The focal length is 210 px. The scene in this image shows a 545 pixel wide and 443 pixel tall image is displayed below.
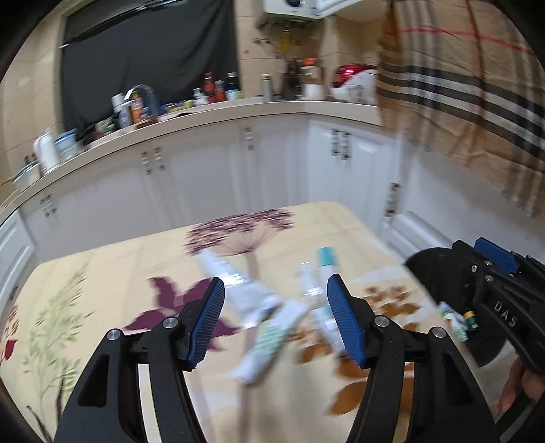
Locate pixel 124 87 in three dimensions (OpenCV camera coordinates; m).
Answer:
(-1.090, -1.026, 0.942)

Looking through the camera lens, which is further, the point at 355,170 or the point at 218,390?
the point at 355,170

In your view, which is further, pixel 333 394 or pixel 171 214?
pixel 171 214

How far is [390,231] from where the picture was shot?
0.64 m

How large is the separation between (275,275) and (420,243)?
520 mm

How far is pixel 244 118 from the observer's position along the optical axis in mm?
873

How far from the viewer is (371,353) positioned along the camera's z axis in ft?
0.20

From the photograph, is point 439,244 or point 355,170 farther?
point 355,170

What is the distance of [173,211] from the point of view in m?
1.00

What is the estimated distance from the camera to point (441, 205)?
0.42m

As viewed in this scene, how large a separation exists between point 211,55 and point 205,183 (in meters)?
1.01

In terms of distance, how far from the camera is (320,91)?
101.4 cm

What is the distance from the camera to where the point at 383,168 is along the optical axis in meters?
0.60

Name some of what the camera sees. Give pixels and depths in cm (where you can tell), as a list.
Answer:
- clear-white tube [228,276]
- floral tablecloth [102,293]: 21.3 cm
- teal-capped tube [325,272]

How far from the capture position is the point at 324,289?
7.93 inches

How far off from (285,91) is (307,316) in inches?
55.73

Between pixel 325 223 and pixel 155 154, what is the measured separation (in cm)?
87.9

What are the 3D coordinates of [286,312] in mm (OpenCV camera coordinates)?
(11, 80, 190)
